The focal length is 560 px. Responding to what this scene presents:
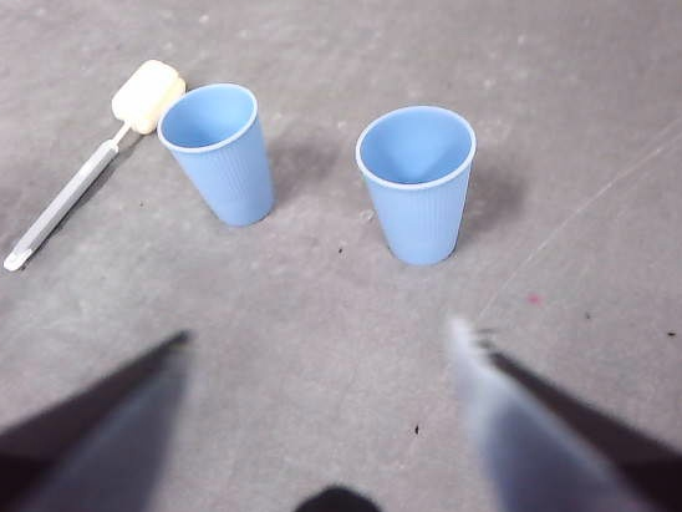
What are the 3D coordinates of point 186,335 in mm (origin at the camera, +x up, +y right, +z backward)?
(-64, -124, -451)

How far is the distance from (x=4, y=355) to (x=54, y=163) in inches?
9.21

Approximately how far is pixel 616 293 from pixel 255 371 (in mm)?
269

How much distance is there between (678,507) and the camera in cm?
6.5

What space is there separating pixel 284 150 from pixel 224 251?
0.427 feet

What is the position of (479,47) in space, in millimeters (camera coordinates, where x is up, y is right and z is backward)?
(225, 150, -604)

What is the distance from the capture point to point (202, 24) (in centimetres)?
73.0

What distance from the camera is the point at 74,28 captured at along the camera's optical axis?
0.783m

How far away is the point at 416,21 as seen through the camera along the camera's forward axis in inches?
25.69

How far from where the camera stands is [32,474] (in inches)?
2.68

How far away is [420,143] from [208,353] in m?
0.230

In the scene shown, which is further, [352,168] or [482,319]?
[352,168]

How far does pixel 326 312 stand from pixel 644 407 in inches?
8.78

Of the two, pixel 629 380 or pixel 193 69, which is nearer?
pixel 629 380

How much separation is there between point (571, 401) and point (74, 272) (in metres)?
0.498

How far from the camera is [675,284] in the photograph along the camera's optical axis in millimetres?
407

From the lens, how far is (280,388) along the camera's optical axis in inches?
16.19

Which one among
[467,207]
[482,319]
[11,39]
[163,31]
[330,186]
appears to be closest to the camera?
[482,319]

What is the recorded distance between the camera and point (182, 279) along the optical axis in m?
0.485

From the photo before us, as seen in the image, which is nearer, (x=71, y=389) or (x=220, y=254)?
(x=71, y=389)

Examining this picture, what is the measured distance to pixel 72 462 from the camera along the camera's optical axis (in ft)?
0.252

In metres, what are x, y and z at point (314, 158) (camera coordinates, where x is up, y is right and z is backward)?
(0.096, -0.026, -0.548)

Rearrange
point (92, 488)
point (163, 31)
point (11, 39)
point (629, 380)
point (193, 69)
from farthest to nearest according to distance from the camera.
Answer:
point (11, 39) → point (163, 31) → point (193, 69) → point (629, 380) → point (92, 488)
